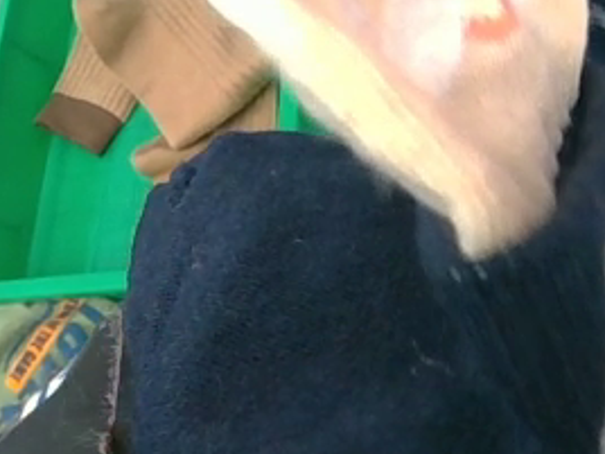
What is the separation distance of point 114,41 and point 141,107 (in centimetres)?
5.9

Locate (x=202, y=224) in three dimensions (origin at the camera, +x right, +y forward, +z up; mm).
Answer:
(-13, 114, 0)

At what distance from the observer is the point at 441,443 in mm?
92

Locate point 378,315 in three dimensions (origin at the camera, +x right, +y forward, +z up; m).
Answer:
(0.008, 0.099, -0.010)

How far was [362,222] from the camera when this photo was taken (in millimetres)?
107

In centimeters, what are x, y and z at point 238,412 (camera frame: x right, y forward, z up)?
(-0.7, 9.3, -1.9)

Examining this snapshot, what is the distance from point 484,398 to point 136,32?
46.6 centimetres

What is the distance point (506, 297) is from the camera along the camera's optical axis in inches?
3.68

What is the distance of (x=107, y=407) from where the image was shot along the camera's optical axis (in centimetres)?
10.1

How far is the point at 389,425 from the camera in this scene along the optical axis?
0.299 feet

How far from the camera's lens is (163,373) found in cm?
9.9

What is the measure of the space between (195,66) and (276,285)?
424mm

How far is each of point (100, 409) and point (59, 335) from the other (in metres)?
0.431

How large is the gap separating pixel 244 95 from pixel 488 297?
0.412 m

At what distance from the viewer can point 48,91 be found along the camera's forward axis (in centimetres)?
60.1

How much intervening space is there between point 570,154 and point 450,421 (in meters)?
0.032

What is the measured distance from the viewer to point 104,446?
0.296 feet

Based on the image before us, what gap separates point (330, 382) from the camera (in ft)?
0.309
